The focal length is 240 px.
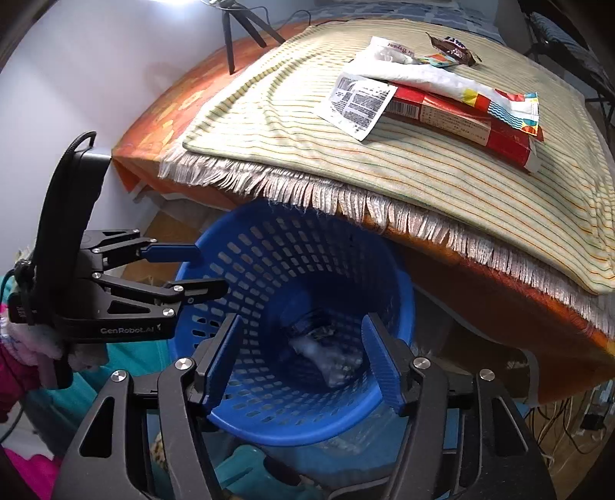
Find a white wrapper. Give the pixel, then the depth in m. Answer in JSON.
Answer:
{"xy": [423, 73], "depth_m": 0.136}

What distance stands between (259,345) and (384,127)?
1.191ft

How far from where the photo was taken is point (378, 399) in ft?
0.470

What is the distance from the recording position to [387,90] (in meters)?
0.149

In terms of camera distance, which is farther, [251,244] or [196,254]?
[251,244]

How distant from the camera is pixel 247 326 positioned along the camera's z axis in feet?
1.196

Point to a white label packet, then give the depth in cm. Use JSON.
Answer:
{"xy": [359, 104], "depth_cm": 16.9}

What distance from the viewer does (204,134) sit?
0.818 feet

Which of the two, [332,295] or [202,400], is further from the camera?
[332,295]

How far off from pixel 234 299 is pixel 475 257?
0.306m

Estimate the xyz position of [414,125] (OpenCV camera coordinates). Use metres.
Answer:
(0.094, -0.109, 0.162)

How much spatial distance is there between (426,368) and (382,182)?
0.123m

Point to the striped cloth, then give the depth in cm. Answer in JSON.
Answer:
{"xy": [442, 169], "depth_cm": 14.0}

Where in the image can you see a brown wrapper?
(454,46)

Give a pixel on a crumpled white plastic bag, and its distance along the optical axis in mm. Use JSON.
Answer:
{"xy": [331, 360], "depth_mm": 347}

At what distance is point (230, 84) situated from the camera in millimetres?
317

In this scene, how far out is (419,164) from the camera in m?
0.148

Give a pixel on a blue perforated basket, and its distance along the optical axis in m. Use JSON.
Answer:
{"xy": [400, 292], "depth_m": 0.172}

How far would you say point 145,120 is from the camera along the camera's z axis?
0.475 meters

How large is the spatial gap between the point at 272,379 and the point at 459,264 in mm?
316

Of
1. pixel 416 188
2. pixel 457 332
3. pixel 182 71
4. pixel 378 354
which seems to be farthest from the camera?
pixel 182 71

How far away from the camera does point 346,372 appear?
0.332m

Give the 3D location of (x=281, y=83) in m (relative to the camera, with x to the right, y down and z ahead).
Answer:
(-0.028, -0.224, 0.248)
